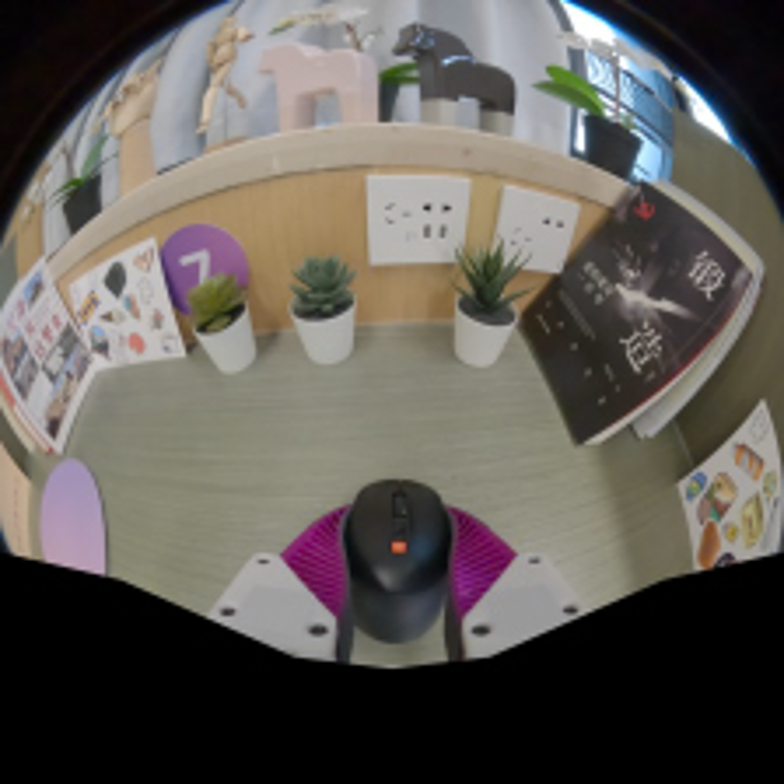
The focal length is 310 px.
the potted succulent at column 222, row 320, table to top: 0.09 m.
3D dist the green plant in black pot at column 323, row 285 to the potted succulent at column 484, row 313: 0.15 m.
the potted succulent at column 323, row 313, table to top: 0.09 m.
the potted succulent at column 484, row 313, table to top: 0.11 m.
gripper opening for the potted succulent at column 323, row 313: 0.06 m.
